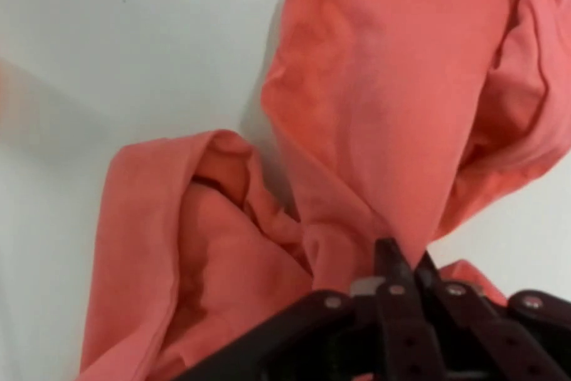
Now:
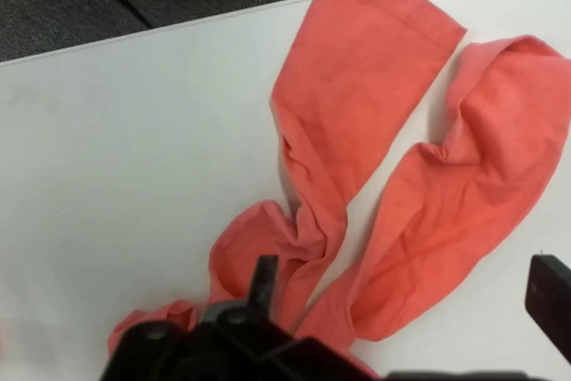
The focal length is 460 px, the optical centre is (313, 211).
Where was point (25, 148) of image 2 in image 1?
out of view
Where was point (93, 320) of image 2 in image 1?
[152, 126]
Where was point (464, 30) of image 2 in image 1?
out of view
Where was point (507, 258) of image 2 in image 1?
out of view
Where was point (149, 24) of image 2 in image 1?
out of view
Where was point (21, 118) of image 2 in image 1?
out of view
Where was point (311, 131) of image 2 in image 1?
out of view
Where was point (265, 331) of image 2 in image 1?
on the gripper
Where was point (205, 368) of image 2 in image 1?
on the gripper
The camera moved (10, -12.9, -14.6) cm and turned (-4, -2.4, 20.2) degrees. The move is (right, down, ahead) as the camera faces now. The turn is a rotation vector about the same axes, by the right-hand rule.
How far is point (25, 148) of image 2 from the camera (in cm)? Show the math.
Match in image 1: out of view, so can't triangulate
Depth ≈ 35.5 cm
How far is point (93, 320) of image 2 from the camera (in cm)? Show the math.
Match in image 1: (152, 126)
Lens distortion: small
Without the rotation = (152, 126) rotated by (4, 2.4, -20.2) degrees = (147, 152)
Shift in y = 152 − 320 = -168 px
Pixels from centre = 152 − 211 = -59 px
Depth = (focal length × move down − pixels from centre × move ahead) / shift = (460 × (-12.9) − (-59) × (-14.6)) / (-168) = (-5934 − 861.4) / (-168) = -6795.4 / (-168) = 40.4 cm
